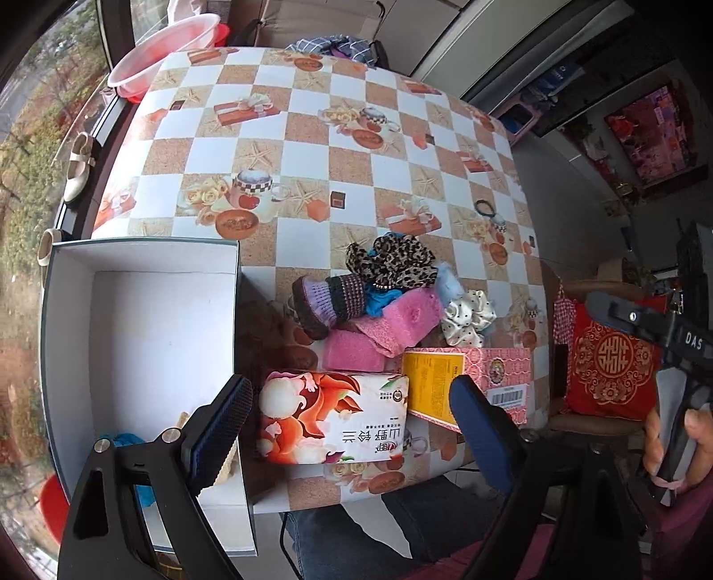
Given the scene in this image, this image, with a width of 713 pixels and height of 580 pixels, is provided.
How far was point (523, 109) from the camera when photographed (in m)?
1.037

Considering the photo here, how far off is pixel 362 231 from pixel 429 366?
0.623 ft

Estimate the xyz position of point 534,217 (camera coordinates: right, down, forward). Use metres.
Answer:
(1.204, -0.569, 1.418)

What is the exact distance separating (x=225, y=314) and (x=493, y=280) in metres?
0.411

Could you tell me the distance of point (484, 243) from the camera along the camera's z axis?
0.427 meters

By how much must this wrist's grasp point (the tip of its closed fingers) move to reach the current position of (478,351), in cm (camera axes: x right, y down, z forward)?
(10.7, 0.4, 7.6)

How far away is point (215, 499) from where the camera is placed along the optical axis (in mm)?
234

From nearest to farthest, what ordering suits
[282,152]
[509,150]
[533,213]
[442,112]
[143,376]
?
[143,376] < [282,152] < [442,112] < [509,150] < [533,213]

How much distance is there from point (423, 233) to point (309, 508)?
410 mm

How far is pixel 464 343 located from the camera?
31.1 centimetres

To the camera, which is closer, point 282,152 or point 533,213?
point 282,152

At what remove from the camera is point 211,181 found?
29.0 centimetres

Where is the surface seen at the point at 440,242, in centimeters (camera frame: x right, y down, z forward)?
(13.6, -9.5, 39.1)

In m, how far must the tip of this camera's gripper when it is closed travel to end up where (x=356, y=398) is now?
0.131

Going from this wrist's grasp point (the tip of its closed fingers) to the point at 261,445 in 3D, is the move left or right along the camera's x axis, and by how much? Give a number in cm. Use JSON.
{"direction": "left", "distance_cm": 7.9}

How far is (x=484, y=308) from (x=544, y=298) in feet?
0.953

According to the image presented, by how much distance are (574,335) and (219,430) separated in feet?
3.267

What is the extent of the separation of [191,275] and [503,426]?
308mm

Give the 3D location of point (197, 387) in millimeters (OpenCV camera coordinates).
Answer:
(-165, 89, 255)

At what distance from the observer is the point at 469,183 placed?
437mm

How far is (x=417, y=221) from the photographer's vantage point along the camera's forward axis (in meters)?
0.382

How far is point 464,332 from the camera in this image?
310 millimetres

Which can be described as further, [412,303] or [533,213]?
[533,213]

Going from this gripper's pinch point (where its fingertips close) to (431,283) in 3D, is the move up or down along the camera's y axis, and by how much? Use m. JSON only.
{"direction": "up", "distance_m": 0.057}

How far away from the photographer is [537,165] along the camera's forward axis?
1.570 metres

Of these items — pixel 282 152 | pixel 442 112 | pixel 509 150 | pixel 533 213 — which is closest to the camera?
pixel 282 152

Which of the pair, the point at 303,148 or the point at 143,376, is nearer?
the point at 143,376
